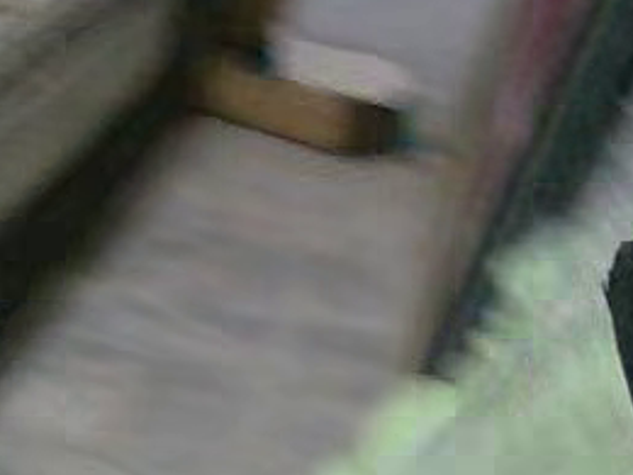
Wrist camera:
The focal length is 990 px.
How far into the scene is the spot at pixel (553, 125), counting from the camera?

Its depth is about 94.4 cm.

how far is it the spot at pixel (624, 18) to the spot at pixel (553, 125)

Best guess: 11.3 cm.

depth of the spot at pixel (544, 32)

Around 98.9 cm.

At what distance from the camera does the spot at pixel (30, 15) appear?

99.4 cm, roughly.

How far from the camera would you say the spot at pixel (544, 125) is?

The depth is 94.8 cm.

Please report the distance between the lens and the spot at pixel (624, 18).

Roughly 89.3 cm.

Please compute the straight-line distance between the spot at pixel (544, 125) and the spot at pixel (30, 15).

I get 52.3 cm.

